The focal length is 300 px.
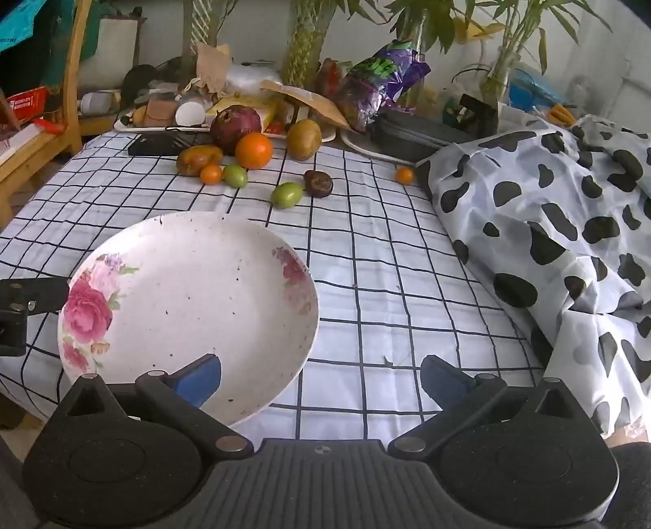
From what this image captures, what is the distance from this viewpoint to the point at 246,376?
0.639ft

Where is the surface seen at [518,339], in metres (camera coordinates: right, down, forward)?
(0.210, 0.060, 0.273)

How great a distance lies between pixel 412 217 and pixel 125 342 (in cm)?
35.1

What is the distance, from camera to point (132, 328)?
0.651ft

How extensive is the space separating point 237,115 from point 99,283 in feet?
0.942

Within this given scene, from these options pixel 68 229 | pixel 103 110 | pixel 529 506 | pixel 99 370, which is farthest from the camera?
pixel 103 110

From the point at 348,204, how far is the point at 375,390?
0.235 metres

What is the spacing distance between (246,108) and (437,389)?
41.8cm

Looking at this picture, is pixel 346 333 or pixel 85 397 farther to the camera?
pixel 346 333

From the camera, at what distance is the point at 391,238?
341mm

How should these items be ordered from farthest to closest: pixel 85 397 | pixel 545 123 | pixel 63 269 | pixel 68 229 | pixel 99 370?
pixel 545 123
pixel 68 229
pixel 63 269
pixel 99 370
pixel 85 397

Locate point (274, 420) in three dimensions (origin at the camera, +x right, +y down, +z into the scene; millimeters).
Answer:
(-31, 90, 186)

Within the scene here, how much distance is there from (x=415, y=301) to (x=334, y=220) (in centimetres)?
13.0

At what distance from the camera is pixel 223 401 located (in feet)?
0.576

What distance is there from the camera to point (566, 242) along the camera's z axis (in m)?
0.305

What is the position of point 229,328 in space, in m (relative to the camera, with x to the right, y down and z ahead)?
(-0.069, 0.034, 0.219)

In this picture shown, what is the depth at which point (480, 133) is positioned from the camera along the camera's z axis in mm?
532

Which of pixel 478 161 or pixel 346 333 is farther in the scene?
pixel 478 161

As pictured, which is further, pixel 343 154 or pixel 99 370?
pixel 343 154

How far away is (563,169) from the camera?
346 millimetres

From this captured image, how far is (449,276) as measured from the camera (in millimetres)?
319

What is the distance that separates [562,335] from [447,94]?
1.873 ft

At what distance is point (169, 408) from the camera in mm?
64
